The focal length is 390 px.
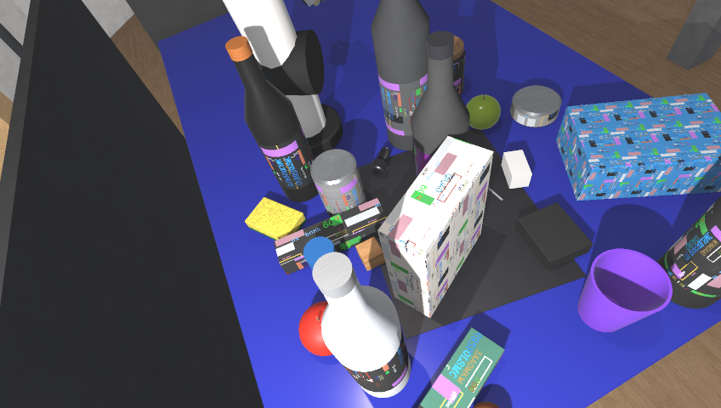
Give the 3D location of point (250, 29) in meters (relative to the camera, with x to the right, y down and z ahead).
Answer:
(-0.160, -0.255, 0.562)

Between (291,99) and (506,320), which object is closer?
(506,320)

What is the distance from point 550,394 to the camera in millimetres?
473

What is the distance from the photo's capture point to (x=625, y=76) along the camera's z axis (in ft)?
5.772

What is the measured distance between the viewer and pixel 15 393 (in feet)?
1.046

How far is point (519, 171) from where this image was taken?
630 mm

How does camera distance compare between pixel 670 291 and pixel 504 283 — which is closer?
pixel 670 291

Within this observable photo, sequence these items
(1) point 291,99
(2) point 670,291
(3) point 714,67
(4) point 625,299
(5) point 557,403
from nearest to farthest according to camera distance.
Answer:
(2) point 670,291 < (5) point 557,403 < (4) point 625,299 < (1) point 291,99 < (3) point 714,67

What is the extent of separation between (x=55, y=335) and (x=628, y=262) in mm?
641

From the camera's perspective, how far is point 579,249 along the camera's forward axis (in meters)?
0.544

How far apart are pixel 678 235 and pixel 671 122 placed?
6.61 inches

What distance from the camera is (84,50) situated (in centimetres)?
87.4

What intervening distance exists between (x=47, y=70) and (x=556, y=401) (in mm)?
917

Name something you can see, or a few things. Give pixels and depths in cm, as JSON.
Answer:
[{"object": "cup", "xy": [624, 288], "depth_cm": 49.7}, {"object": "box", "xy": [642, 147], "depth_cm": 56.2}, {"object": "sponge", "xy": [275, 219], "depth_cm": 67.1}]

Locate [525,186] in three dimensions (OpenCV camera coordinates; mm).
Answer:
(277, -29, 649)

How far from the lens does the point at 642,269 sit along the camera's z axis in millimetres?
461

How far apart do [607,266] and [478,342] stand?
187mm

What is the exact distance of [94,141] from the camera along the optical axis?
695mm
